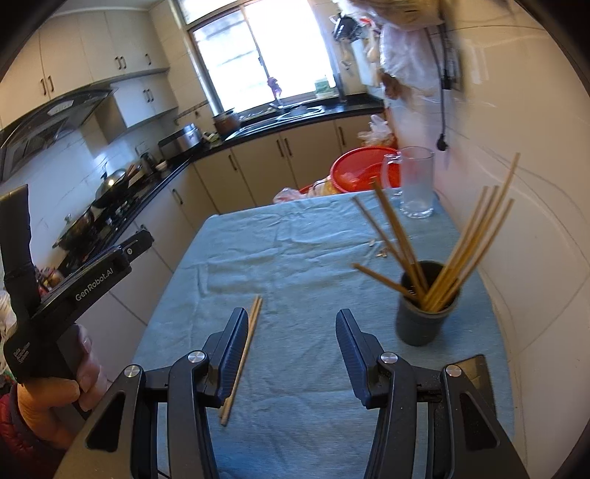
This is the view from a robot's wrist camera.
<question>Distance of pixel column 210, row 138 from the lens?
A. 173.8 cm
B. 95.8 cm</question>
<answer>A</answer>
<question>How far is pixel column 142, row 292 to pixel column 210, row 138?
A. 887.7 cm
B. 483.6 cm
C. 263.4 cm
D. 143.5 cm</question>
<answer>D</answer>
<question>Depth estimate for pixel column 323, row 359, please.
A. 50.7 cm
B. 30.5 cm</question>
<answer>B</answer>
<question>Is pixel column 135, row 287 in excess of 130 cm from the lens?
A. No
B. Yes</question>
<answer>A</answer>
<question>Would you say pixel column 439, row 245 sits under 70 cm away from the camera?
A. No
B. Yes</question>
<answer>B</answer>
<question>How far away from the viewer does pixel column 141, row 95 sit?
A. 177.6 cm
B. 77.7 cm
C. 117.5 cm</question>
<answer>C</answer>
